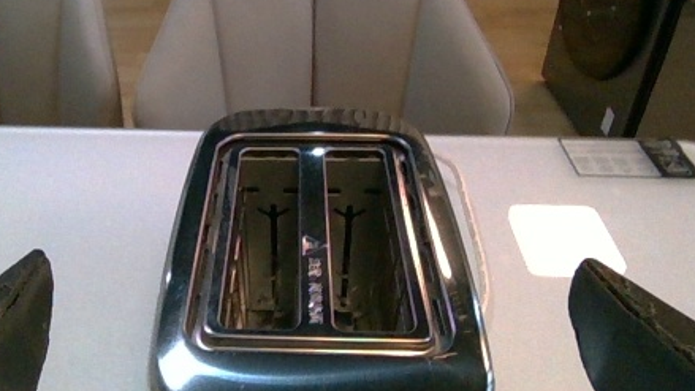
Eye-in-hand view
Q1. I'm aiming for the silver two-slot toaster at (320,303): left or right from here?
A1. right

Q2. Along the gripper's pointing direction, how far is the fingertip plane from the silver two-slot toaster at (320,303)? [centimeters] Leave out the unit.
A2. 13

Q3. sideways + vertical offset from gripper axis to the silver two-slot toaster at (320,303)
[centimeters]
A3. right by 2, then down by 14

